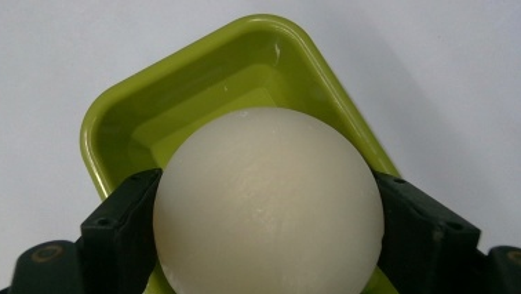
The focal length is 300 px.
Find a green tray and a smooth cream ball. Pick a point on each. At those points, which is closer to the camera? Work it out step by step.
Green tray: at (254, 65), depth ≈ 12.5 cm
Smooth cream ball: at (268, 210), depth ≈ 6.8 cm
Comparison: 6.8 < 12.5
Answer: smooth cream ball
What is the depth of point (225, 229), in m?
0.069
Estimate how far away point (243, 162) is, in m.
0.072
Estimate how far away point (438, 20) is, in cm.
14.1
